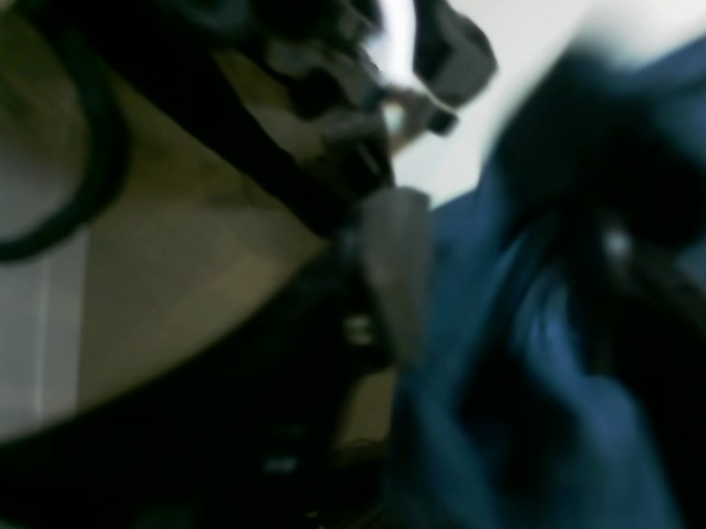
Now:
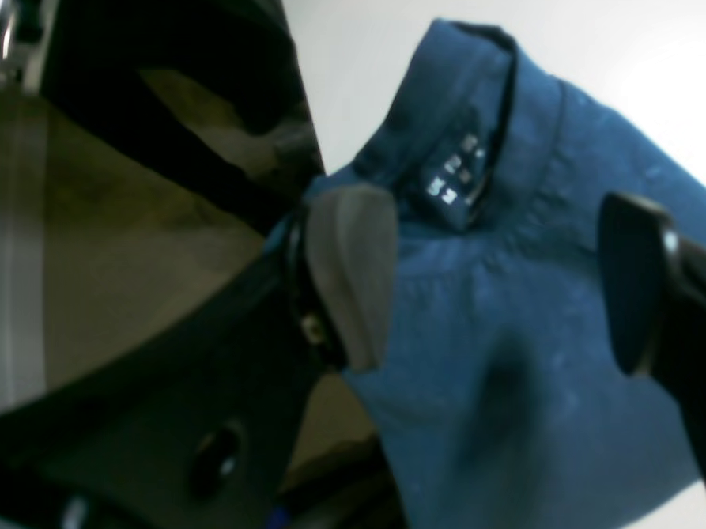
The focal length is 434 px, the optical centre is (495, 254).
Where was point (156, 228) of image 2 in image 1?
[202, 203]
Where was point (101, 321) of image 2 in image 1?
[142, 287]
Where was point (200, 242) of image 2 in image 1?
[242, 221]
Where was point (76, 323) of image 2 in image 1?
[119, 287]
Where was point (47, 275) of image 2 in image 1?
[96, 237]
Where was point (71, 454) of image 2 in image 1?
on the gripper
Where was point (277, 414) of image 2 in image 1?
on the gripper
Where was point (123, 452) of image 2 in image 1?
on the gripper
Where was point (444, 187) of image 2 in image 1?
moved
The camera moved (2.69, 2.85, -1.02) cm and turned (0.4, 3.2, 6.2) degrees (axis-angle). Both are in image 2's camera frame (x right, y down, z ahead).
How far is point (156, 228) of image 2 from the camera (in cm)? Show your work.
In image 1: (202, 203)
Lens distortion: small
Corrected for the turn = (202, 203) rotated by (-0.4, -3.2, -6.2) degrees = (162, 239)
Parallax in y = 239 - 228 = 11 px
Pixels from centre = 239 - 254 = -15 px
Depth = (focal length * move down - pixels from centre * move ahead) / parallax = (434 * 2.85 - (-15) * (-1.02)) / 11 = (1236.9 - 15.3) / 11 = 1221.6 / 11 = 111.1 cm
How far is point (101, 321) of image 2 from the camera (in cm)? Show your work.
In image 1: (142, 287)
Lens distortion: small
Corrected for the turn = (142, 287) rotated by (-0.4, -3.2, -6.2) degrees = (106, 333)
Parallax in y = 333 - 321 = 12 px
Pixels from centre = 333 - 254 = 79 px
Depth = (focal length * move down - pixels from centre * move ahead) / parallax = (434 * 2.85 - 79 * (-1.02)) / 12 = (1236.9 - (-80.58)) / 12 = 1317.48 / 12 = 109.8 cm
